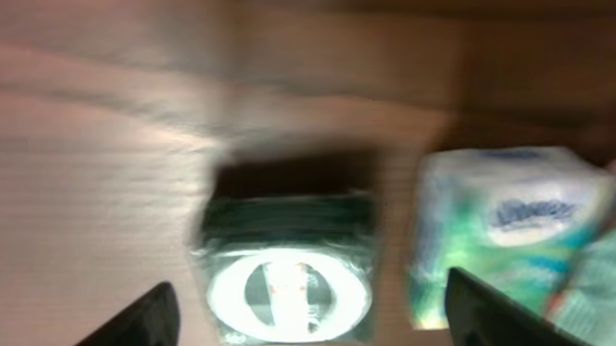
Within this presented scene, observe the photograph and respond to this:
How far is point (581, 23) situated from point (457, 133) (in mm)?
49

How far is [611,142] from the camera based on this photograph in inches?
5.44

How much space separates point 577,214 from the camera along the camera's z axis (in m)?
0.116

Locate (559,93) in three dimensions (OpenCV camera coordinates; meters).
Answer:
(0.089, -0.028, 0.125)

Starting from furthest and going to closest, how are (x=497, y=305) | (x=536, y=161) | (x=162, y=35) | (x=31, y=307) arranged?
(x=31, y=307) > (x=536, y=161) > (x=162, y=35) > (x=497, y=305)

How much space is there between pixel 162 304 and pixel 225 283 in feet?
0.118

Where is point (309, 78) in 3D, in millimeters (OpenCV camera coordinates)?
(0, -30, 113)

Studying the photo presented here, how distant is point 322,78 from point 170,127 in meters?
0.053

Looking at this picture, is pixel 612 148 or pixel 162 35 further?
pixel 612 148

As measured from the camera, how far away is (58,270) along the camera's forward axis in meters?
0.146

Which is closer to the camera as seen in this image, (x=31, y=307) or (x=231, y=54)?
(x=231, y=54)

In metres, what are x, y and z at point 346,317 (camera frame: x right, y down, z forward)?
(0.015, 0.055, 0.133)

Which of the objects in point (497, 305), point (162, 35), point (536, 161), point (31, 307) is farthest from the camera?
point (31, 307)

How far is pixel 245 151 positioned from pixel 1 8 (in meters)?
0.078

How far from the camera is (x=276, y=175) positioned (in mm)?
131

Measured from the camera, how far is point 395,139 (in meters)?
0.128

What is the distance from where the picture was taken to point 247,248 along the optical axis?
0.374 ft

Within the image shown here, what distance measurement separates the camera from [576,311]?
0.425 ft

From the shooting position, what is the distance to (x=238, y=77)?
0.111m

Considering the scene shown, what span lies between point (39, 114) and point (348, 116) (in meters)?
0.101

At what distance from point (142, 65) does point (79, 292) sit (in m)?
0.111

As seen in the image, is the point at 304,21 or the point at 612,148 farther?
the point at 612,148

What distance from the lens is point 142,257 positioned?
146 mm
